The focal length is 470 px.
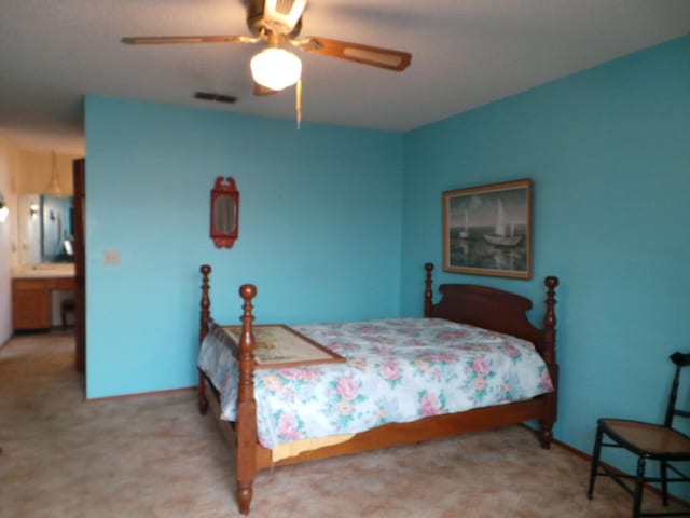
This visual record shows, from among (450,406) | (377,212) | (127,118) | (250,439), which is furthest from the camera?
(377,212)

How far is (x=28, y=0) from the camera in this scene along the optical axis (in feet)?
7.20

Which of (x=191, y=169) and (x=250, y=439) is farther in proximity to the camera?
(x=191, y=169)

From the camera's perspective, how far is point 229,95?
3662 millimetres

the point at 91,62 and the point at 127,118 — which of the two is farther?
the point at 127,118

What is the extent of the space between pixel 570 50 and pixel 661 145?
73 centimetres

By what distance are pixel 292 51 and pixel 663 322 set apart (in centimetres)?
259

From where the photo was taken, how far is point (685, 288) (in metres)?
2.45

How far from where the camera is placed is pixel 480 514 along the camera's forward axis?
2.33 metres

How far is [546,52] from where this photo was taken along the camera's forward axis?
2.73m

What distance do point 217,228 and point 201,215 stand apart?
0.58 ft

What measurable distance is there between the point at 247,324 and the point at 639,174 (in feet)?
7.66

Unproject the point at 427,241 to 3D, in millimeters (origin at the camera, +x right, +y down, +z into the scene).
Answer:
(794, -171, 4500)

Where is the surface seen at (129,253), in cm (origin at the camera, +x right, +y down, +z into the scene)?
(-179, -5, 389)

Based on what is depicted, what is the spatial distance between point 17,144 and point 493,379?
6188mm

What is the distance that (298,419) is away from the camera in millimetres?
2314

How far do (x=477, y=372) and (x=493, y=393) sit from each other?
0.18 m

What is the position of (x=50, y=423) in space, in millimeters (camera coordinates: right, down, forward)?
(-2111, 1177, 3346)

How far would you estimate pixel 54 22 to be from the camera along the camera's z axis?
2.41 m

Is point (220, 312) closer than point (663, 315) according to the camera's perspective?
No

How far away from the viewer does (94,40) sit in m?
2.64

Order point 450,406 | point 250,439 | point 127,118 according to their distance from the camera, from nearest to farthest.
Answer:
1. point 250,439
2. point 450,406
3. point 127,118

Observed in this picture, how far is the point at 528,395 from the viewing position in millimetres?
2938
